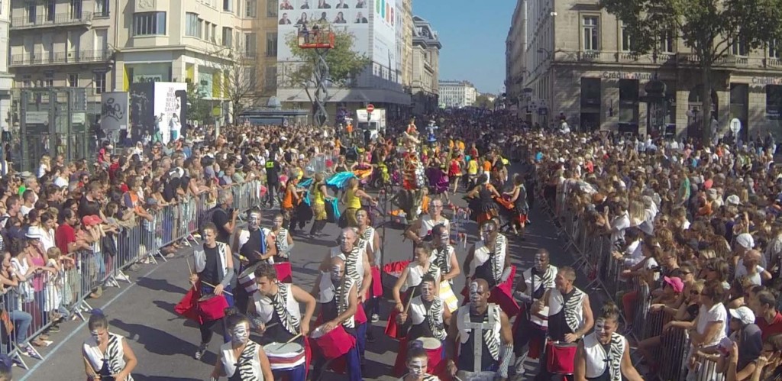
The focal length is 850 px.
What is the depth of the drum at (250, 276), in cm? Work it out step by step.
Opposite edges: (254, 264), (250, 293)
Physical size ~ 33.8 cm
Size in the image = sqrt((254 - 250)**2 + (293 - 264)**2) = 29 px
Depth = focal length * physical size / size in the image = 850 * 33.8 / 29 = 990.7 cm
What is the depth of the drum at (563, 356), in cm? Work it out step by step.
Opposite edges: (561, 342), (561, 374)
Physical size ~ 27.7 cm
Size in the image = 374 - 342 = 32 px
Depth = focal length * physical size / size in the image = 850 * 27.7 / 32 = 735.8 cm
